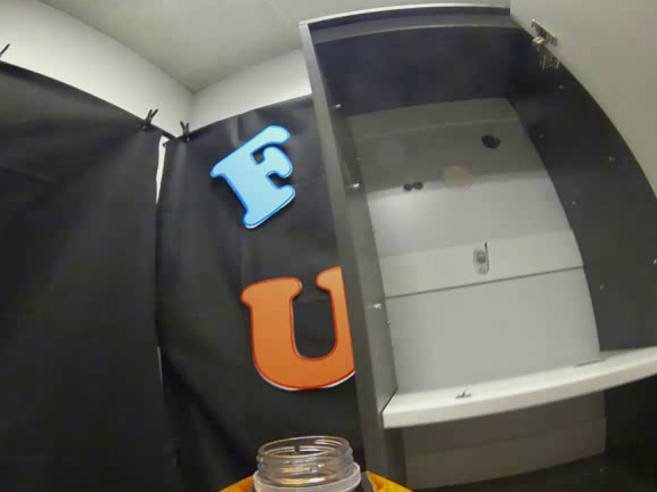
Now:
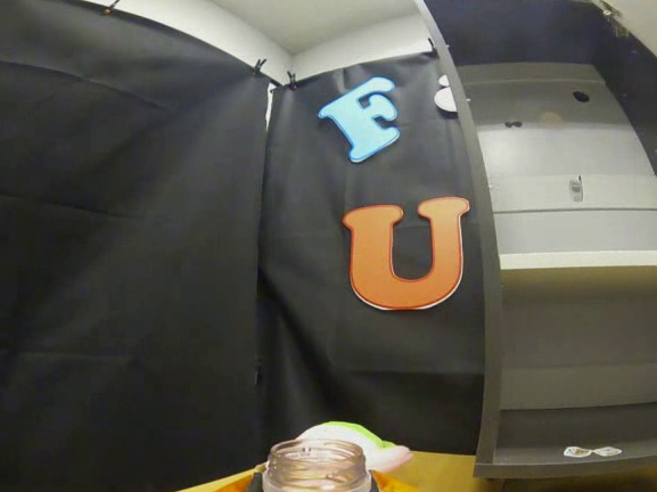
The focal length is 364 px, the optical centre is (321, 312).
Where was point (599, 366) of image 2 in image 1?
[515, 443]
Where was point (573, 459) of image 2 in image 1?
out of view
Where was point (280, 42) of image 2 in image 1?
[181, 80]
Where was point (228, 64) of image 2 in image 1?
[115, 120]
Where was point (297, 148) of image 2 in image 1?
[190, 214]
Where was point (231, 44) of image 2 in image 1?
[121, 94]
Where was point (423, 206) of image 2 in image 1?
[321, 277]
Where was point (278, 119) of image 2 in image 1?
[170, 180]
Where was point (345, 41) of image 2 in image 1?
[246, 77]
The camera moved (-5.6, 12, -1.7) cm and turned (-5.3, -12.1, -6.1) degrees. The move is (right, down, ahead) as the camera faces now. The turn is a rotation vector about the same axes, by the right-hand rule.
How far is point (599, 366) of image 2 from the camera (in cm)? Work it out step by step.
Same point in image 1: (515, 443)
Lens distortion: too large to triangulate
Depth ≈ 40.9 cm
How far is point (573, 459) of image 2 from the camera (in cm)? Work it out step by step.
Same point in image 1: out of view, so can't triangulate
Depth ≈ 22.8 cm
